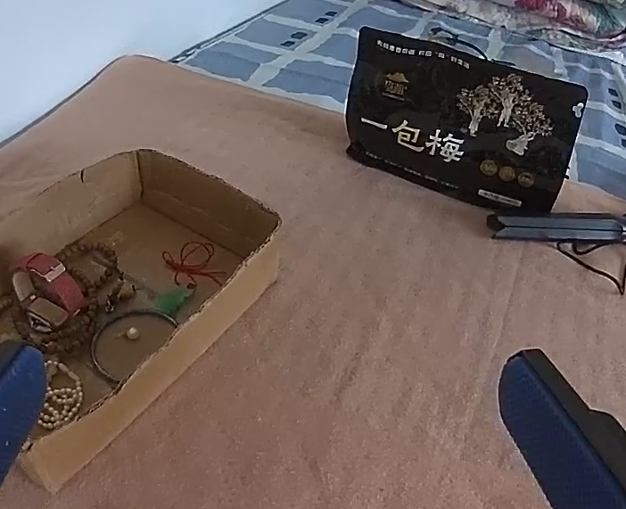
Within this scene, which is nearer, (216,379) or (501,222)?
(216,379)

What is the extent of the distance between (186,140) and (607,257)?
472mm

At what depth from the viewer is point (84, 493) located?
0.969 ft

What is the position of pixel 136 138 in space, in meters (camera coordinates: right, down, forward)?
(-0.196, -0.127, 0.580)

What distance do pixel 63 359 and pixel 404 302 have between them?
267 millimetres

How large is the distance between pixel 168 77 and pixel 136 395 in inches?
19.13

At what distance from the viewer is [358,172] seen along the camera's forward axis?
578mm

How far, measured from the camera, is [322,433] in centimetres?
34.9

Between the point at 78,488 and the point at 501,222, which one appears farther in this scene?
the point at 501,222

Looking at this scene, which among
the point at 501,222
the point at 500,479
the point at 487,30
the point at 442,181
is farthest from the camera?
the point at 487,30

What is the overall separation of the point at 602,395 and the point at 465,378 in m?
0.119

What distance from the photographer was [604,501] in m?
0.073

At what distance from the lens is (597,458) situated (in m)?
0.077

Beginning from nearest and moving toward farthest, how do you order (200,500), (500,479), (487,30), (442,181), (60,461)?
(60,461) → (200,500) → (500,479) → (442,181) → (487,30)

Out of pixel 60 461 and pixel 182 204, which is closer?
pixel 60 461

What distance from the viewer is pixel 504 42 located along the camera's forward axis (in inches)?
39.48

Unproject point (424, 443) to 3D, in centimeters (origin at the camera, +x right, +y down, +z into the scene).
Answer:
(7.6, 12.8, 35.1)

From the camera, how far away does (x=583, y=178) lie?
0.640 metres

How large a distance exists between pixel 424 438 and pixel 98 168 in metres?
0.335

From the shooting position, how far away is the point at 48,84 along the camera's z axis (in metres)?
0.594

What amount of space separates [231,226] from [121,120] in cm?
25.6

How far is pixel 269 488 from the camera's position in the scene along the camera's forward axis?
0.317 meters

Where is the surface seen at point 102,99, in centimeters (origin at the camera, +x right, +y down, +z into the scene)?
(-26.1, -18.9, 62.6)
